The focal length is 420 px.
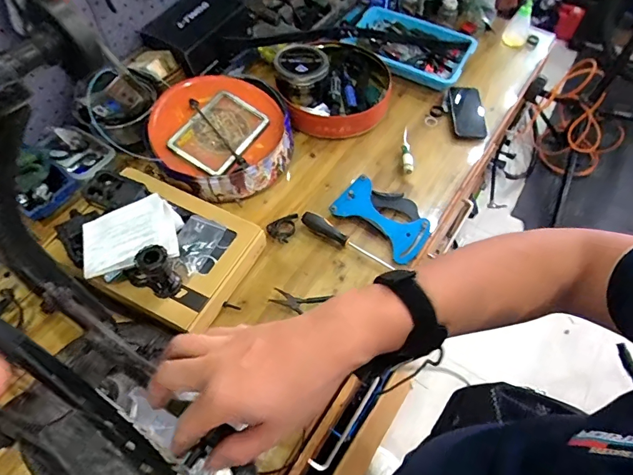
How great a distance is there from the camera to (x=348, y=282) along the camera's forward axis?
2.584ft

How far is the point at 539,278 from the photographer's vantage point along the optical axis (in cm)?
31.2

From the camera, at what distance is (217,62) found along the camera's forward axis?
1001 millimetres

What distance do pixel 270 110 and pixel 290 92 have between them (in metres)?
0.116

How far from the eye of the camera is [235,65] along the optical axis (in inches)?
41.26

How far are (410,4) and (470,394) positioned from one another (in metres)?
1.143

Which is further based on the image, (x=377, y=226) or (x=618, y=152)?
(x=618, y=152)

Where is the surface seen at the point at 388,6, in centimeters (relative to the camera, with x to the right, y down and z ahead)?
(21.1, -66.9, 120.4)

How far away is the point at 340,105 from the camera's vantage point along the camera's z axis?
3.347 feet

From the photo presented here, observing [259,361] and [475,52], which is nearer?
[259,361]

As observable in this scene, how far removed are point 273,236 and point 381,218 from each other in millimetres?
221

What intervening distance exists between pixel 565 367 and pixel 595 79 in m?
1.479

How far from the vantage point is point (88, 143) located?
0.926 metres

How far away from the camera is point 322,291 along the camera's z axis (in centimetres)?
77.5

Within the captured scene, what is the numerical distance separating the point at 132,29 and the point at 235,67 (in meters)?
0.230

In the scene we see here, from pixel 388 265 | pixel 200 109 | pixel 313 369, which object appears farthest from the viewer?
pixel 200 109

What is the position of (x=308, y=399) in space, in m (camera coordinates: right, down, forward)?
(-0.005, 0.109, 0.283)

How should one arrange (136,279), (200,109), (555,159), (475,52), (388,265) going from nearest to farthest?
(136,279)
(388,265)
(200,109)
(475,52)
(555,159)

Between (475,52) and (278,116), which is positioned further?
(475,52)

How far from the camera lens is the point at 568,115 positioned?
2192 millimetres

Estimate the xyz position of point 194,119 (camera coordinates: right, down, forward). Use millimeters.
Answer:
(-250, -244, 883)

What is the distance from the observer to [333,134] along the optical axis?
966 mm

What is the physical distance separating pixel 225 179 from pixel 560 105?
6.703 ft
